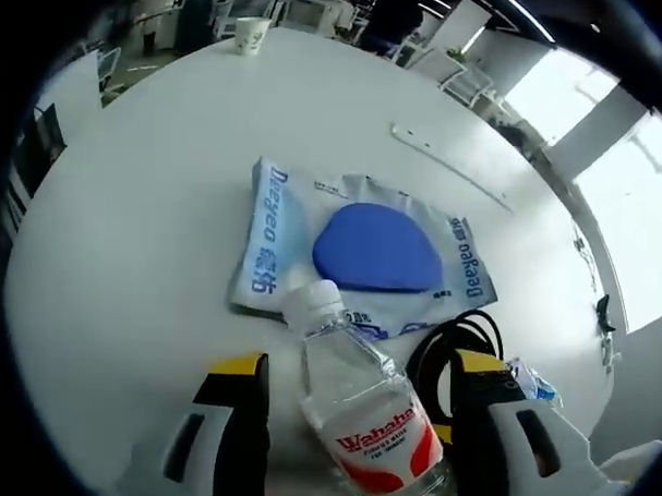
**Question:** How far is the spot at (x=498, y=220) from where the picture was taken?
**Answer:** 29.6 cm

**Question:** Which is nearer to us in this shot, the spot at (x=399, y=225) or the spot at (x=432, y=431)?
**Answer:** the spot at (x=432, y=431)

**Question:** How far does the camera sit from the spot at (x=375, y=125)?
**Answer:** 29.0 cm

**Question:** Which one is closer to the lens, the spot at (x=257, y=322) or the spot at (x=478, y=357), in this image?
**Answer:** the spot at (x=478, y=357)

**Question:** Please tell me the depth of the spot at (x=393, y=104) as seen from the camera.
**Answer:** 36.2 cm

